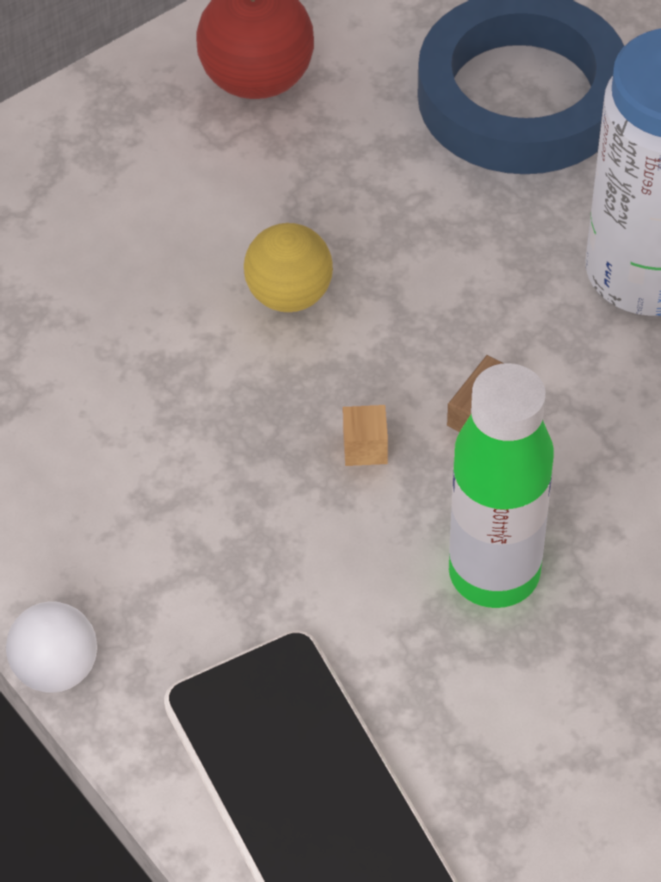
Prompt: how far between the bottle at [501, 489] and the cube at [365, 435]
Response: 12.5 centimeters.

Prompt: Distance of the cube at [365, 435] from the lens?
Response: 107.3 centimeters.

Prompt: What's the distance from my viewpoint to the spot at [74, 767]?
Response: 100.6 centimeters.

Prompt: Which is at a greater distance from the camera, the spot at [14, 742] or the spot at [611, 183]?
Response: The spot at [14, 742].

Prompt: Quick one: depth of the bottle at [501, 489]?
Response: 96.4 centimeters.

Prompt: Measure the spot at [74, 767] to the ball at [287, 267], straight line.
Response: 26.5 centimeters.

